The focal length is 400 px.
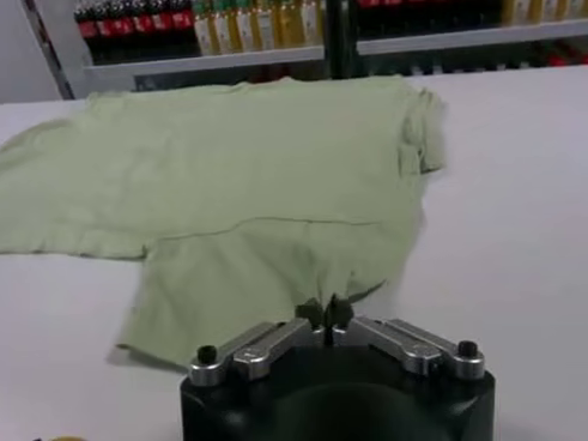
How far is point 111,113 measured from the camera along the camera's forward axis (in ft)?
1.895

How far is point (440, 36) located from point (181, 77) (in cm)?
92.0

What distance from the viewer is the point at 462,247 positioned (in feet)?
0.886

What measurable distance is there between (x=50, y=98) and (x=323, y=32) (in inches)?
72.91

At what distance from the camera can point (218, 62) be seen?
1337 mm

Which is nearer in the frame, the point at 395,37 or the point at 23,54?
the point at 395,37

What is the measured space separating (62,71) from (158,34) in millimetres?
371

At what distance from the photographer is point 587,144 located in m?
0.352

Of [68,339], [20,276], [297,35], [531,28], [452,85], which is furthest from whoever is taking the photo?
[297,35]

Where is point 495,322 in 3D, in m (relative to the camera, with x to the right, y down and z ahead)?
(0.115, 0.058, 0.219)

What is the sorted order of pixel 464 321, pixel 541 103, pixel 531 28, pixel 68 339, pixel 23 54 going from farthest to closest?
pixel 23 54, pixel 531 28, pixel 541 103, pixel 68 339, pixel 464 321

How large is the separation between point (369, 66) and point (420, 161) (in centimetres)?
110.7

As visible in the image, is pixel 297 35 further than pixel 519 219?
Yes

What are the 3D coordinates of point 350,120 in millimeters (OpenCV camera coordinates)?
(67, -119, 470)

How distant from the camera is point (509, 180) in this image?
324 mm

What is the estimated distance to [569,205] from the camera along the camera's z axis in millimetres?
287

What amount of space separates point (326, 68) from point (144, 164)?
935 mm

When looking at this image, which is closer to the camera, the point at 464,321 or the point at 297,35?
the point at 464,321

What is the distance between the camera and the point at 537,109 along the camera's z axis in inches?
16.58

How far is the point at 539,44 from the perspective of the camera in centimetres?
127.7

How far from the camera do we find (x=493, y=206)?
0.982ft

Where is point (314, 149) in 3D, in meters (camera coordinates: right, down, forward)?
(0.022, -0.076, 0.427)
